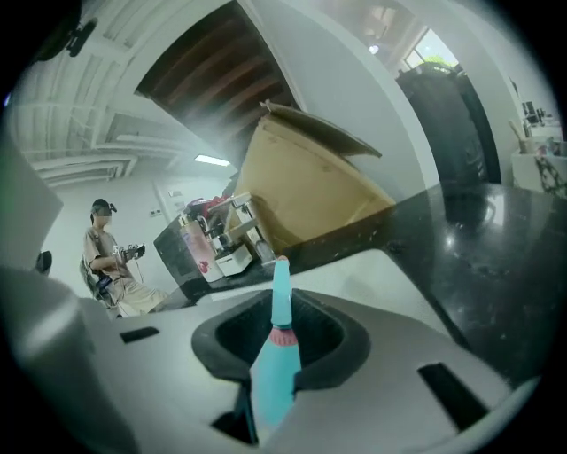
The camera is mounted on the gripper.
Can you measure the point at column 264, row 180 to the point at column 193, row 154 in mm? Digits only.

2924

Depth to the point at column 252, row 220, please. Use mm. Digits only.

266

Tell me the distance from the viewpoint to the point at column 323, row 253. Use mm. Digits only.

240

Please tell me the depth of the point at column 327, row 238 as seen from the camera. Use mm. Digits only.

286

